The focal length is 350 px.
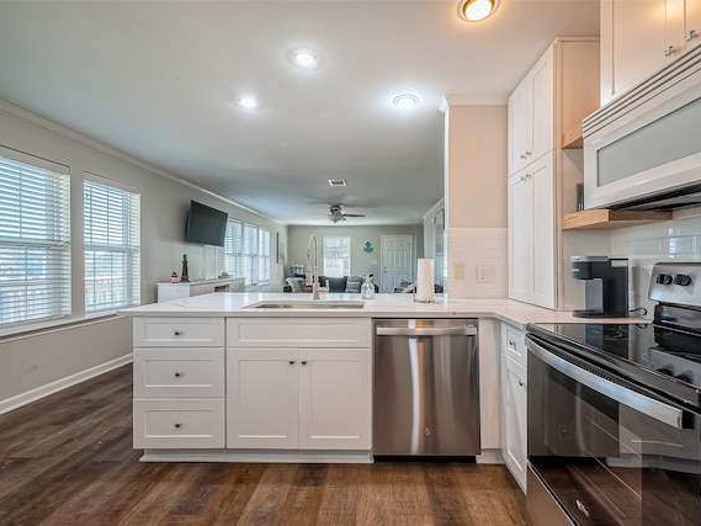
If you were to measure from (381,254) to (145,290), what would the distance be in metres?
7.29

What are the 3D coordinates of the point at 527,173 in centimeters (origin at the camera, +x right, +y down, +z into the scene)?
(111, -56, 213)

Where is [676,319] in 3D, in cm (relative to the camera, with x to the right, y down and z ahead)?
(125, 22, 128)

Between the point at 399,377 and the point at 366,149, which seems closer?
the point at 399,377

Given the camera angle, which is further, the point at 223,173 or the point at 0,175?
the point at 223,173

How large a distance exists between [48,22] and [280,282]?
8636 mm

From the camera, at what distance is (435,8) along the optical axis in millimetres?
1664

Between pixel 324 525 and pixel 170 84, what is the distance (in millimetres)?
2748

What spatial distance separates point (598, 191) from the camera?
1.43 metres

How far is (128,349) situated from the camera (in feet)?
13.7

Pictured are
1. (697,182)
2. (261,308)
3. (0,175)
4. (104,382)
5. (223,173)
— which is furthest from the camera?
(223,173)

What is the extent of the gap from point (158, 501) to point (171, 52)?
238cm

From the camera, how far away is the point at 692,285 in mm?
1230

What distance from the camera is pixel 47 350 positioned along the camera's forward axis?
3.15m

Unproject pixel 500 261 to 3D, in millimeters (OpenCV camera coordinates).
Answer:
(1094, -9, 2492)

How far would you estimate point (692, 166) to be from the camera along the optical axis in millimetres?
973

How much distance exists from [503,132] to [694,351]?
1956 mm

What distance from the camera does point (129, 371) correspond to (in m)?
3.83

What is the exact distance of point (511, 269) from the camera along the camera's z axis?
94.3 inches

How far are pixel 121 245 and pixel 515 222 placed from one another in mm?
4098

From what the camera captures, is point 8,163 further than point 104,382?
No

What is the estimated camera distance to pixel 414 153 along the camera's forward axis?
384 centimetres

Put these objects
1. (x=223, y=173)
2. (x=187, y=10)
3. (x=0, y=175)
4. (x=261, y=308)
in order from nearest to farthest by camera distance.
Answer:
(x=187, y=10) < (x=261, y=308) < (x=0, y=175) < (x=223, y=173)
